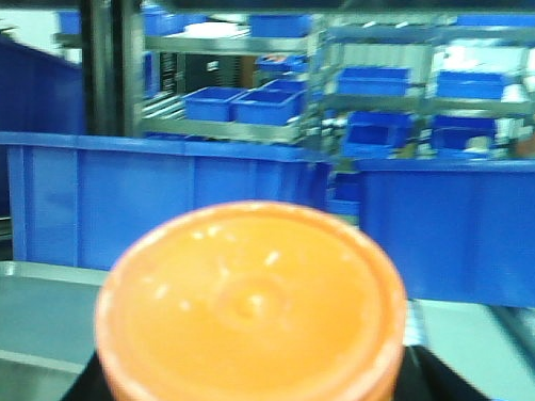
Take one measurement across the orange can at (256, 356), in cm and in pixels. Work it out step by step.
Physical span ≈ 4.4 cm
Endpoints: (99, 356), (403, 356)
Span in pixels = 403 - 99 = 304 px
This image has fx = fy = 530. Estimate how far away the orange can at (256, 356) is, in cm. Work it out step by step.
Distance = focal length · physical span / span in pixels = 530 · 4.4 / 304 = 7.7 cm
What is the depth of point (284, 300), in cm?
8.2
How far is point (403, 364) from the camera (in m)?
0.10
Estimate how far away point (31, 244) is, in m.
0.59
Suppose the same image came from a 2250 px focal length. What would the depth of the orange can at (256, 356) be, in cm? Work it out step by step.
Distance = focal length · physical span / span in pixels = 2250 · 4.4 / 304 = 32.6 cm
